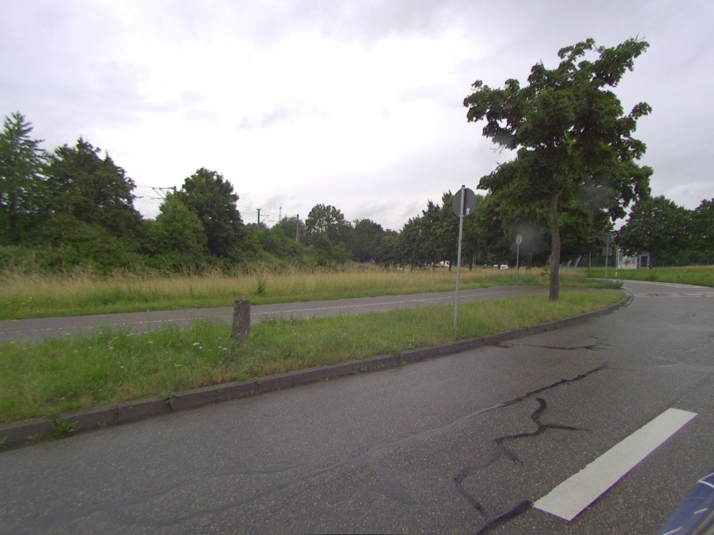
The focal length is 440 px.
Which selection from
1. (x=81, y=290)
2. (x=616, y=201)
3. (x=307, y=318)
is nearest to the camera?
(x=307, y=318)

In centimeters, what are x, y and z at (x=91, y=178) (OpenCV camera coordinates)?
(-2060, -667, 3424)

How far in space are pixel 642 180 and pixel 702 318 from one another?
75.9 ft

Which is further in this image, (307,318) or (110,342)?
(307,318)

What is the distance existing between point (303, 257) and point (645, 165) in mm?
47222

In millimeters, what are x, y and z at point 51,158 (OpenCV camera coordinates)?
(-24713, -8448, 35714)

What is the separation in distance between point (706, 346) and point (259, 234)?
2518 inches

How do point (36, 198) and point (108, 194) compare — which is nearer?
point (36, 198)

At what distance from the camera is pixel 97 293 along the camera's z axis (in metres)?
11.5

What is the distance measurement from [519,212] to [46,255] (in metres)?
32.9

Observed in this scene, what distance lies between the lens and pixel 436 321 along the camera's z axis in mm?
9316

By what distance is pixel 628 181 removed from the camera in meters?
31.6

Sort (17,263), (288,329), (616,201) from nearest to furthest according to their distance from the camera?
1. (288,329)
2. (17,263)
3. (616,201)

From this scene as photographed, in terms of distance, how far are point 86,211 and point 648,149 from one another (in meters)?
36.4

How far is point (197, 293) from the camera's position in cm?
1308

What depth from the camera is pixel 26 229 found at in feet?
106

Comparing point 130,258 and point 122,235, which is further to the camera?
point 122,235

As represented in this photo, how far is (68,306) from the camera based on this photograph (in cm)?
1095

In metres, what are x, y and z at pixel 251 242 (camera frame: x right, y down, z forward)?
(-14.26, -3.20, 59.88)

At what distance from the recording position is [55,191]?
34105mm

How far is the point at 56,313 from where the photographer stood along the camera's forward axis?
9.47 meters

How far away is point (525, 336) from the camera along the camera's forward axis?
951 centimetres

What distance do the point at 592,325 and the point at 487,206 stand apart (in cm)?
3717
